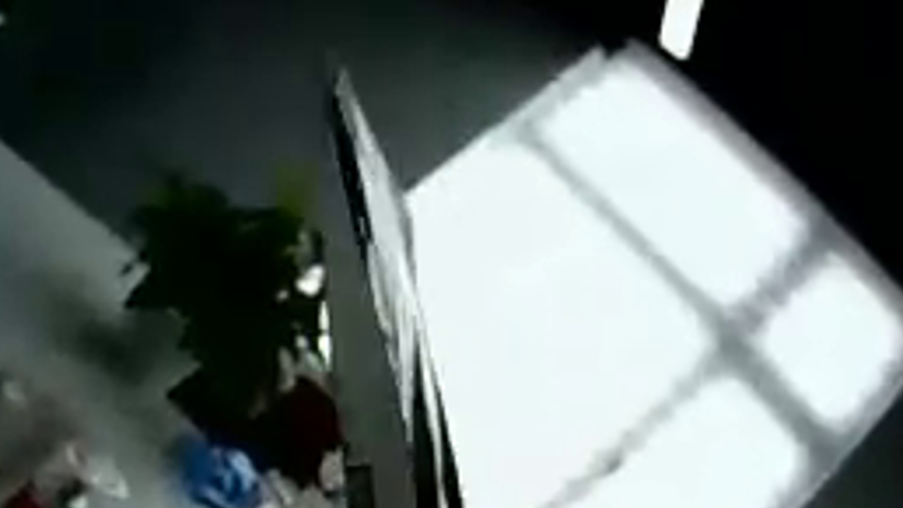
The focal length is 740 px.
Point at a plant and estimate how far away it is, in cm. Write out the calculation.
Pixel: (222, 264)
Edges: (155, 201), (306, 352)
Size in the image = sqrt((306 - 155)^2 + (352 - 201)^2) = 214 px
Actual size: about 32.1 cm
Depth = focal length * actual size / size in the image = 740 * 32.1 / 214 = 111.0 cm
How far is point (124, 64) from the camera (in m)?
2.87
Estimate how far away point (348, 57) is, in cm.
278.2
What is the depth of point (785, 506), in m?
2.12
